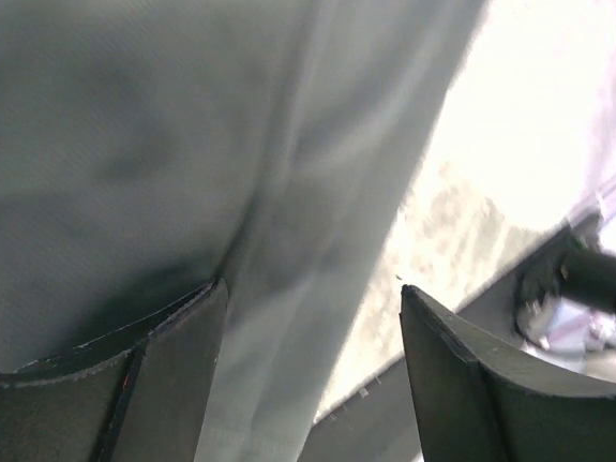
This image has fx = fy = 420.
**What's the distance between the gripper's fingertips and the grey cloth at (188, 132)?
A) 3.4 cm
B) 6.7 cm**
B

